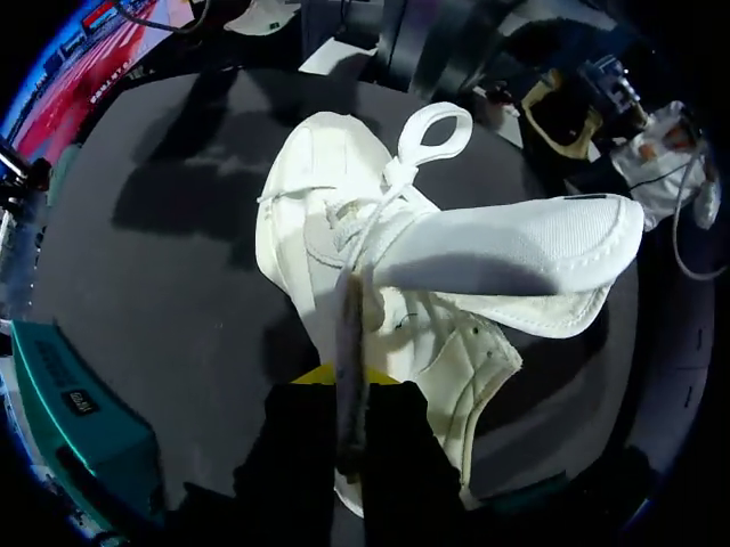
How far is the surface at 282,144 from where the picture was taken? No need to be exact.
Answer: 28 centimetres
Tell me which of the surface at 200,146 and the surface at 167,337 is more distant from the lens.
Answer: the surface at 200,146
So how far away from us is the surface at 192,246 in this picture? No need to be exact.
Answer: 24 centimetres
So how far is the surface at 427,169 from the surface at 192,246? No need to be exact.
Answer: 31 centimetres
